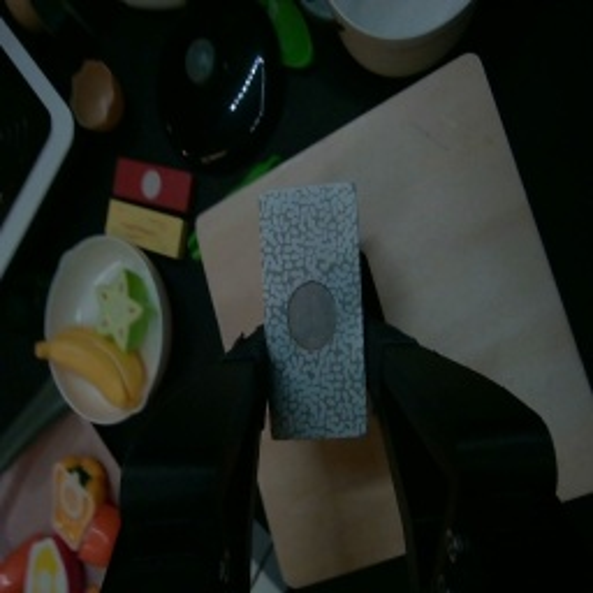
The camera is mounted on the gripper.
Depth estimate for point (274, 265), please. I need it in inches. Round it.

5 in.

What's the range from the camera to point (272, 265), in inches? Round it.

5 in.

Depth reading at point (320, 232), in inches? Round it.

4 in.

